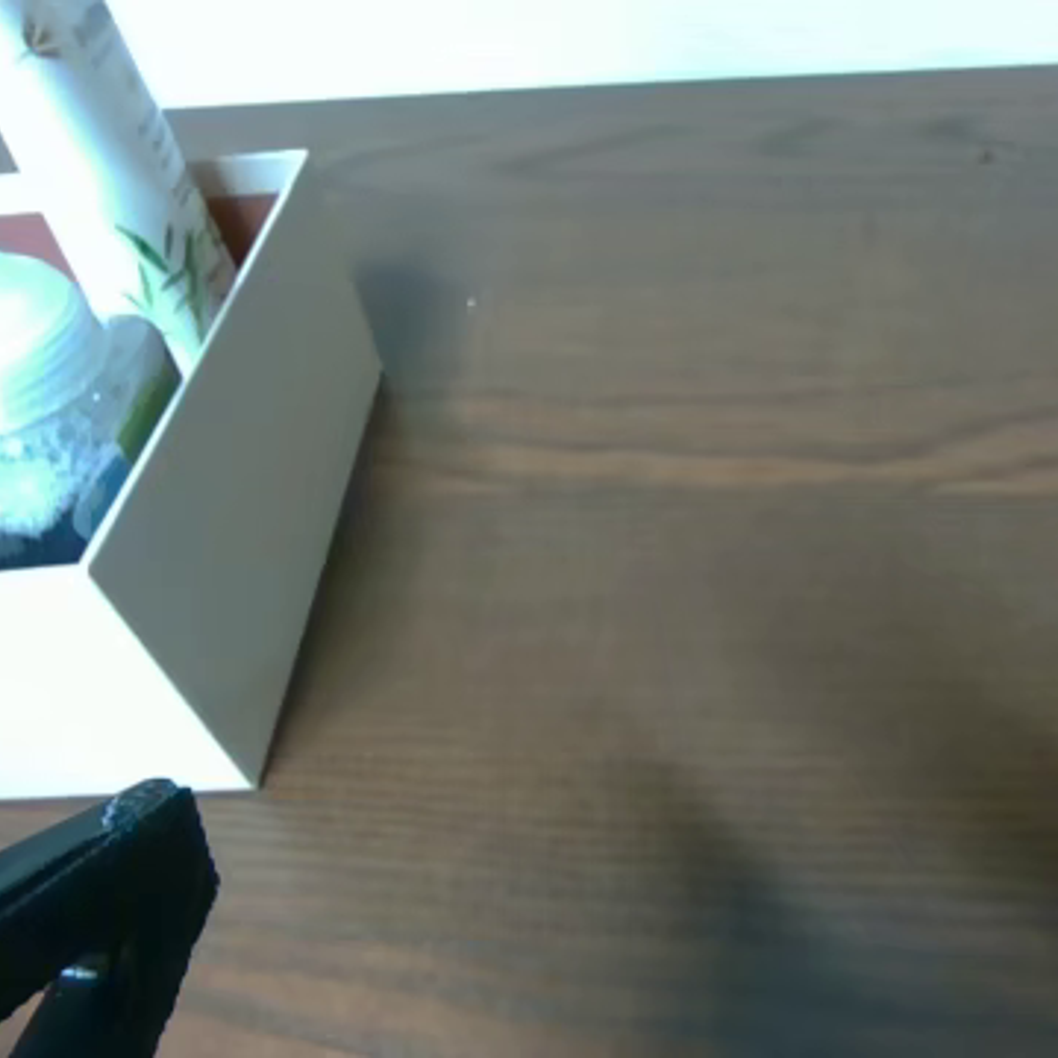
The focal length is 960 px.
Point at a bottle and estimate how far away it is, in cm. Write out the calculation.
Position in the image: (83, 127)
Edge pixels: (41, 204), (171, 135)
Size in the image = √((171 − 41)² + (204 − 135)²) = 147 px
True size ≈ 4.3 cm
Depth = focal length × true size ÷ size in the image = 960 × 4.3 ÷ 147 = 28.1 cm
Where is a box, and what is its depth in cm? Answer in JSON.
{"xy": [63, 680], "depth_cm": 21.6}
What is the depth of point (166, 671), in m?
0.217
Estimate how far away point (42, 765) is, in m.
0.246
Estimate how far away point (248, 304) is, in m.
0.266
